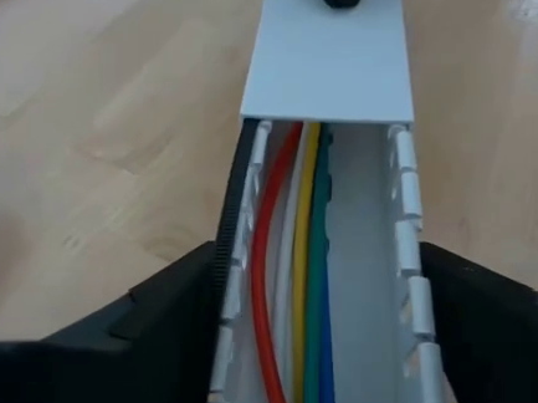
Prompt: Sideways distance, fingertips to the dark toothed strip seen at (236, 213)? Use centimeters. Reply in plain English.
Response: 2.2cm left, roughly.

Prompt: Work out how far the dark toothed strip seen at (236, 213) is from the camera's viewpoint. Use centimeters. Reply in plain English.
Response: About 9.9cm from the camera.

